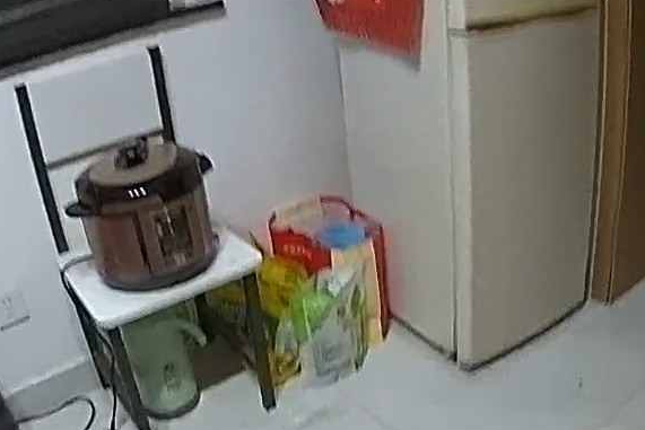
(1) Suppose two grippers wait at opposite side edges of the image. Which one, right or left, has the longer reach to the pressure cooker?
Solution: right
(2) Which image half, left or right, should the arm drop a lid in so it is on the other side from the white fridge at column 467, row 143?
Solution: left
